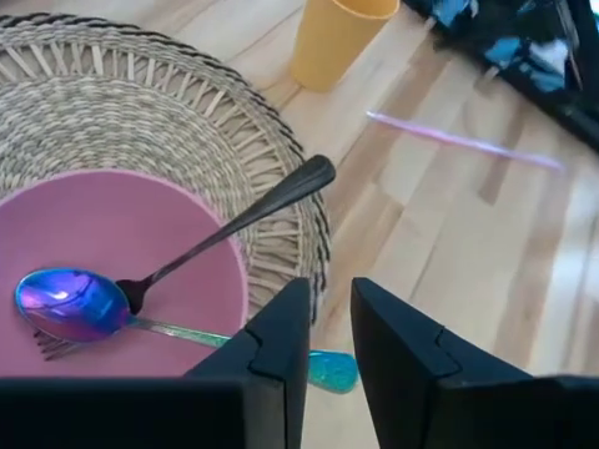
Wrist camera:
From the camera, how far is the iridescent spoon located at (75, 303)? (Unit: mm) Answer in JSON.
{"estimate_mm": 235}

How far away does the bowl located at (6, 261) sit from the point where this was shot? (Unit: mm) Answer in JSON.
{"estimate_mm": 225}

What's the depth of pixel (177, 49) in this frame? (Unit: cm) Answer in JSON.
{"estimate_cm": 38.7}

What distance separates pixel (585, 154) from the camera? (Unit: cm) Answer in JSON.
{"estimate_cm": 56.4}

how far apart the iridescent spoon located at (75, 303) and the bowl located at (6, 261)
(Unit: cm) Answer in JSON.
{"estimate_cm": 4.4}

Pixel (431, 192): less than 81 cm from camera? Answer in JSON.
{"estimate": true}

